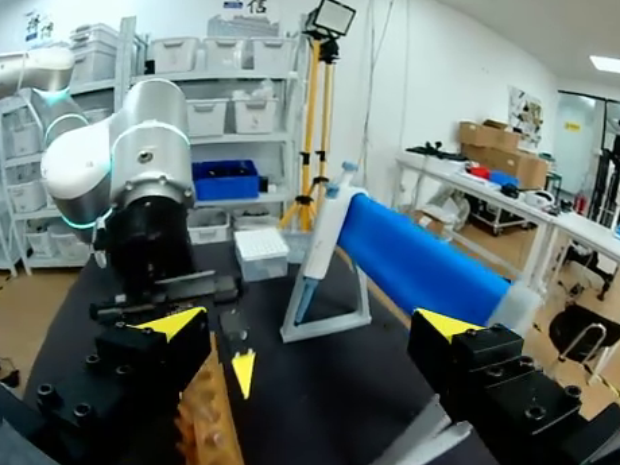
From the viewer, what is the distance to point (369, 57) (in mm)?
2250

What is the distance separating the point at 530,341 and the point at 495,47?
142.73 inches

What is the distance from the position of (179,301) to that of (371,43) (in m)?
2.772

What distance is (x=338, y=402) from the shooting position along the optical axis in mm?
344

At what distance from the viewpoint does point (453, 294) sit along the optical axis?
18.4 centimetres

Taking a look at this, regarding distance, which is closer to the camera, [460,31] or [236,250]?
[236,250]

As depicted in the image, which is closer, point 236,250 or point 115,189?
point 115,189

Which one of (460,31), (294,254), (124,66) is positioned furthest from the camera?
(460,31)

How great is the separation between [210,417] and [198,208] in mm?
2072

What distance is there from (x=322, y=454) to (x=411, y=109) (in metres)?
2.998

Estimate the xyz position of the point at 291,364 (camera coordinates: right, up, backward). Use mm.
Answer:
(-28, -206, -409)

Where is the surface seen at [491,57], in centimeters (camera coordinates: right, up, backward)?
(242.3, 227.5, -266.6)

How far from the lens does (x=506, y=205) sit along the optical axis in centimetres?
143.9

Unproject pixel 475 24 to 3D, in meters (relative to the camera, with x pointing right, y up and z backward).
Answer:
(2.094, 2.564, -2.402)

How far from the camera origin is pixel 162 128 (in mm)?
259

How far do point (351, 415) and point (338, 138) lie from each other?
2.438 metres

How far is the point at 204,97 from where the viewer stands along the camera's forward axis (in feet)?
6.150

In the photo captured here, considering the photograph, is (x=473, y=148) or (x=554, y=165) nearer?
(x=473, y=148)

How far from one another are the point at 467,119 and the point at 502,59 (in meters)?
1.256

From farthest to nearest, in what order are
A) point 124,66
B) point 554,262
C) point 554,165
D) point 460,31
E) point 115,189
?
1. point 554,165
2. point 460,31
3. point 554,262
4. point 124,66
5. point 115,189

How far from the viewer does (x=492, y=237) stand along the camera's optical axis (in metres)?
2.660

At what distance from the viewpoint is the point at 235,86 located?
1.900 meters

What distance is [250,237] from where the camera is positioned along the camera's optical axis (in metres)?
0.657
